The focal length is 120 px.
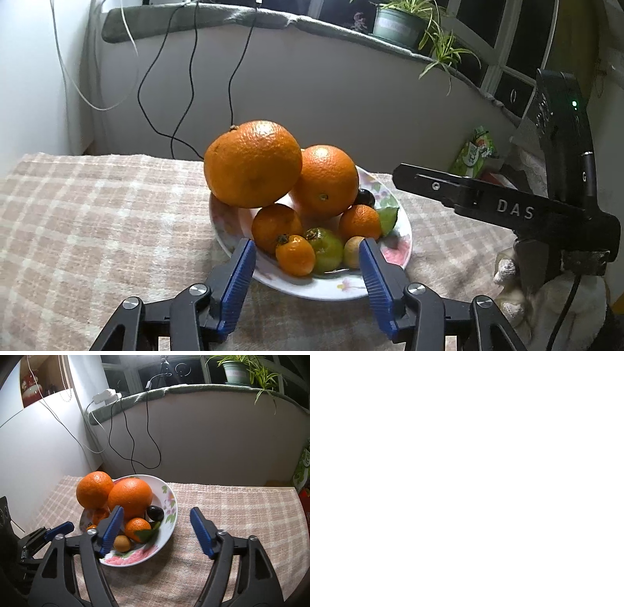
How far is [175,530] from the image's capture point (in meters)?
0.17

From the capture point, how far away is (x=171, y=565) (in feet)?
0.43

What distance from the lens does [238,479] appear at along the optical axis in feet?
1.63

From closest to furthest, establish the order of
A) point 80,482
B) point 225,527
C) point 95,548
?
point 95,548 < point 225,527 < point 80,482

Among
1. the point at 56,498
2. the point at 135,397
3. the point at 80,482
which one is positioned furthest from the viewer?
the point at 135,397

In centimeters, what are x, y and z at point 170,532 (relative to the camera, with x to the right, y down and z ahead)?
(1.8, 6.9, 13.7)

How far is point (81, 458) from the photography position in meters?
0.56

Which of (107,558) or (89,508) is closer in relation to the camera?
(107,558)

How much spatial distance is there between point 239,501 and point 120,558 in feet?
0.70

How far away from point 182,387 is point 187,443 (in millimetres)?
229

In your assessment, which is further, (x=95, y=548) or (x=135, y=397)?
(x=135, y=397)

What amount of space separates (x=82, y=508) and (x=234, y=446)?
1.871 feet

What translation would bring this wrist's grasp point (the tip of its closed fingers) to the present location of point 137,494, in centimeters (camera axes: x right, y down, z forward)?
(-2.8, -1.3, 3.7)

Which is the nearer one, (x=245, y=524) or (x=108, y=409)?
(x=245, y=524)

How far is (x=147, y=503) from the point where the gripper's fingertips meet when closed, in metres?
0.05

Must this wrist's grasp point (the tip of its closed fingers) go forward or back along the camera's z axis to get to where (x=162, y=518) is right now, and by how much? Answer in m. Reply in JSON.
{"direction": "forward", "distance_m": 0.039}

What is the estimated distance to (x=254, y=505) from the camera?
0.16m

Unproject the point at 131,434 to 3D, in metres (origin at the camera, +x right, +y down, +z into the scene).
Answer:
(-0.108, -0.191, 0.501)

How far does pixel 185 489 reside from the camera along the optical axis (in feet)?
0.76

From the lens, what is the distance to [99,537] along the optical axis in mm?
69

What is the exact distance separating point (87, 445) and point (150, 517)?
60.8cm

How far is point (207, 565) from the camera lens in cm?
11.7

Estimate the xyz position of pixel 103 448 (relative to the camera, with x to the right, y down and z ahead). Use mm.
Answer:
(-299, -166, 627)

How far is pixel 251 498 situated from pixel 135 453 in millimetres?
514

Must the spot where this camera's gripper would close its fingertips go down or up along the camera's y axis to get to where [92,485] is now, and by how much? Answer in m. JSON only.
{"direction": "up", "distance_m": 0.024}

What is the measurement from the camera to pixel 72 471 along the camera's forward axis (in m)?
0.50

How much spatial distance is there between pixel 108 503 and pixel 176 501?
3.98 inches
